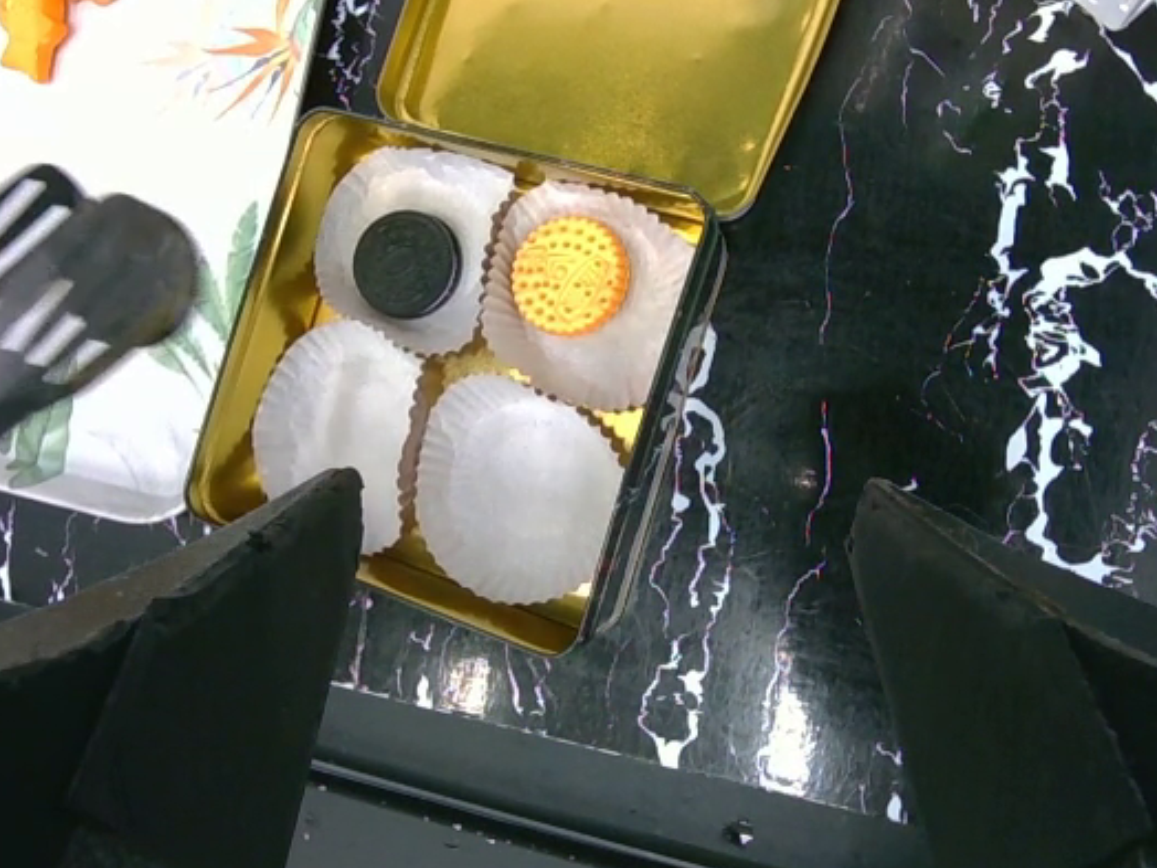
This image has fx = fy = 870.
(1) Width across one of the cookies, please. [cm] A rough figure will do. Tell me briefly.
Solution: Maybe 5 cm.
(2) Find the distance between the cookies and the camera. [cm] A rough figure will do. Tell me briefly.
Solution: Around 34 cm.
